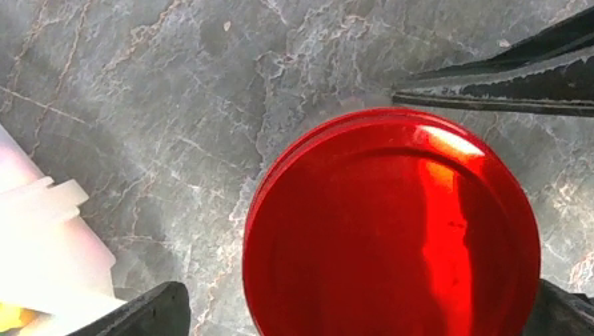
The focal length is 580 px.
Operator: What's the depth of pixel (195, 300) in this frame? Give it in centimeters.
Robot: Roughly 25cm from the viewpoint.
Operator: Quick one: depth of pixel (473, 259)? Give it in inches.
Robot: 5in or so.
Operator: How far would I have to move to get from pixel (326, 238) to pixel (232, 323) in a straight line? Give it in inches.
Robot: roughly 6in
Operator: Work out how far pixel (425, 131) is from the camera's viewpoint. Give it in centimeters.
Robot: Somewhere near 12cm.
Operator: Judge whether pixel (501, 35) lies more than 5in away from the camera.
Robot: yes
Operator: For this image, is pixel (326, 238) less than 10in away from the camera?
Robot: yes
